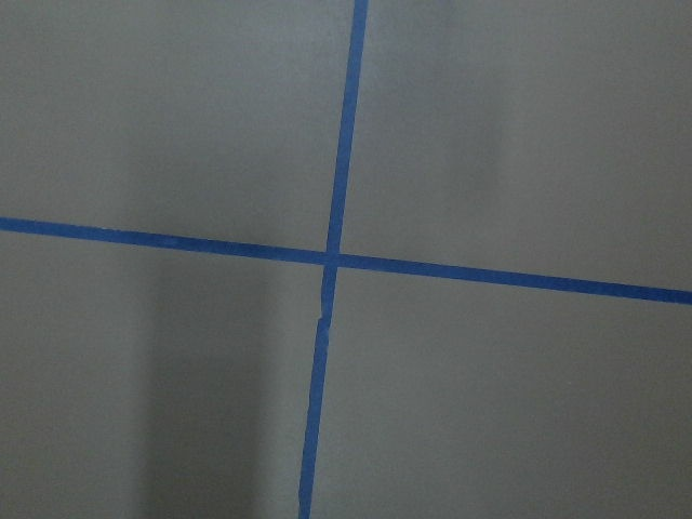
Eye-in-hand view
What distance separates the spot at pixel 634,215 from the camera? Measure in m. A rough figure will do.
about 0.38 m

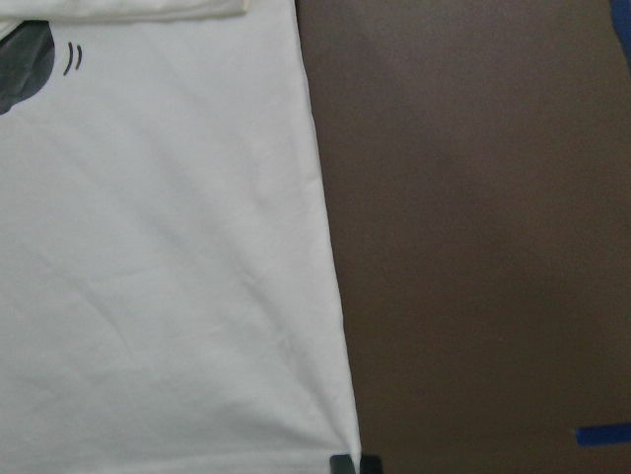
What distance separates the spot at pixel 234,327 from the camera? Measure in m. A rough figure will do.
about 0.27 m

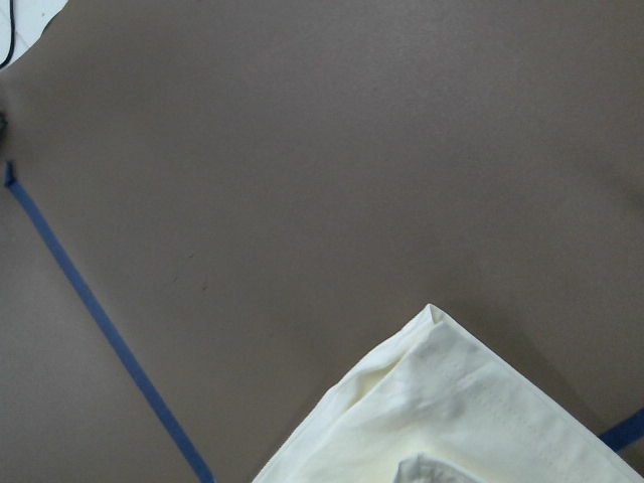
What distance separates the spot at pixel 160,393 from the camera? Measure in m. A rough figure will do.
about 0.29 m

